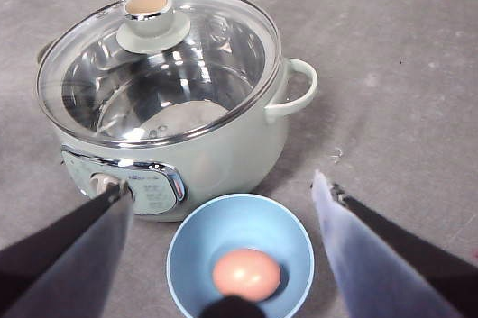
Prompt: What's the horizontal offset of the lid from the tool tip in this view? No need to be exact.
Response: left 8cm

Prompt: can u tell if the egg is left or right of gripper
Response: right

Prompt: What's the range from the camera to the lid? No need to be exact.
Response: 50cm

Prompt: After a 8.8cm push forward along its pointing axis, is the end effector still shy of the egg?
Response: yep

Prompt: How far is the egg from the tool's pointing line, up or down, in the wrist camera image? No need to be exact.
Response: down 18cm

